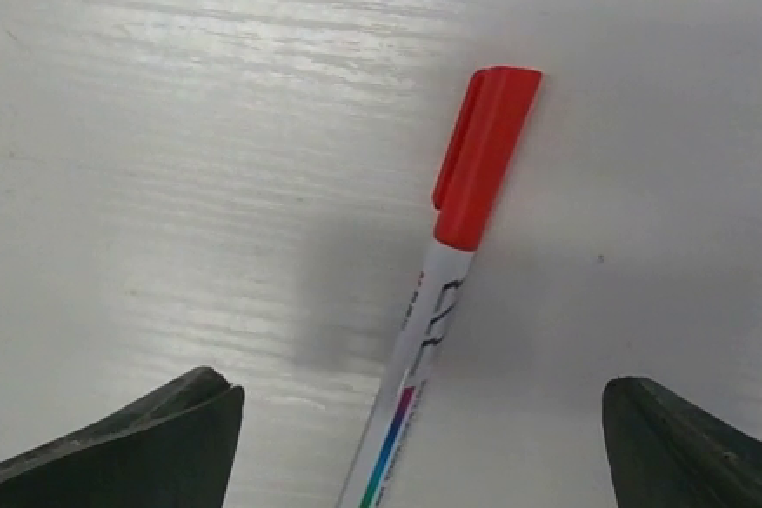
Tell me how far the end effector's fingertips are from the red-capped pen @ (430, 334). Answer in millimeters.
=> 30 millimeters
